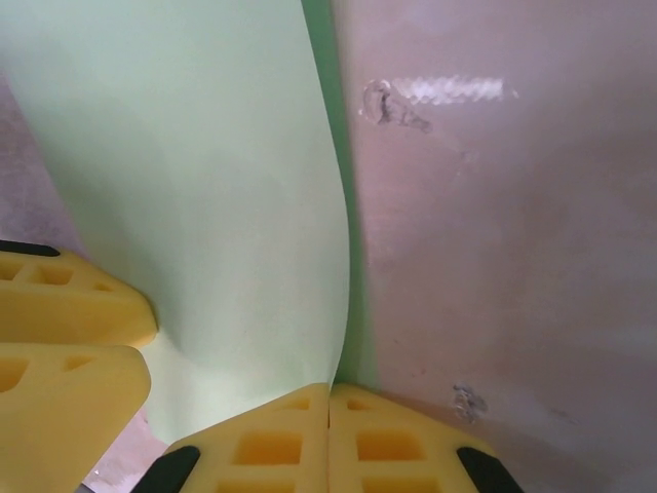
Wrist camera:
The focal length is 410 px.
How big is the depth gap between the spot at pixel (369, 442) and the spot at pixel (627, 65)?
Close to 2 cm.
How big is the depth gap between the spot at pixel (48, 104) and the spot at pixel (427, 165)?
Close to 4 cm.
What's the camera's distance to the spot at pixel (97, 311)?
Somewhere near 11 cm.
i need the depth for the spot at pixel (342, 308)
Maybe 8 cm.
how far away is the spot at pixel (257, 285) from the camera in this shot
It's roughly 9 cm from the lens.
